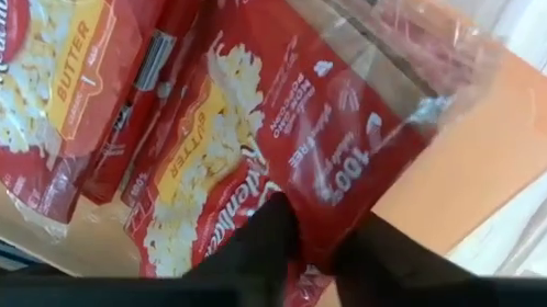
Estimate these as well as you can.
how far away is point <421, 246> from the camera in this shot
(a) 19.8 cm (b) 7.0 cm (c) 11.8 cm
(b) 7.0 cm
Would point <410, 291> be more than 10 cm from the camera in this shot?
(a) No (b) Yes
(a) No
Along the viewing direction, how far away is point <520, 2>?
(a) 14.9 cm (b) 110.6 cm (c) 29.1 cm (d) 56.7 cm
(a) 14.9 cm
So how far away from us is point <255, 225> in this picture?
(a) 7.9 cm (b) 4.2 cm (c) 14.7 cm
(a) 7.9 cm
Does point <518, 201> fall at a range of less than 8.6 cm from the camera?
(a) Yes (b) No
(b) No
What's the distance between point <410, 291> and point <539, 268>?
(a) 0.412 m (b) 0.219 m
(b) 0.219 m
